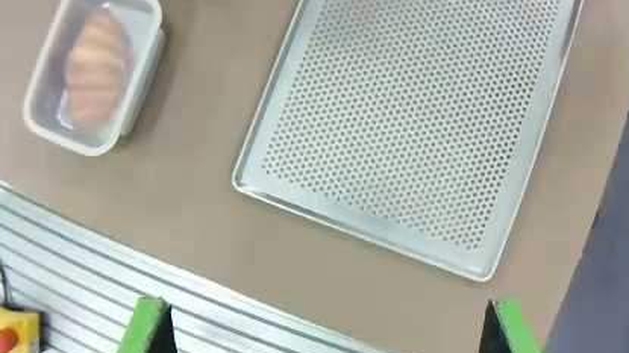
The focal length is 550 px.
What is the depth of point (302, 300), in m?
0.599
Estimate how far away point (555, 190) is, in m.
0.586
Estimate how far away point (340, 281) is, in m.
0.597
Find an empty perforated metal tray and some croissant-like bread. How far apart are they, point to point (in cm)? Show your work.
Empty perforated metal tray: pixel (422, 70), depth ≈ 60.0 cm
Croissant-like bread: pixel (97, 56), depth ≈ 58.5 cm
Gap across the image ≈ 36.8 cm
Depth gap = 60.0 − 58.5 = 1.5 cm
Straight-line distance = √(gap across the image² + depth gap²) = √(36.8² + 1.5²) = 36.8 cm
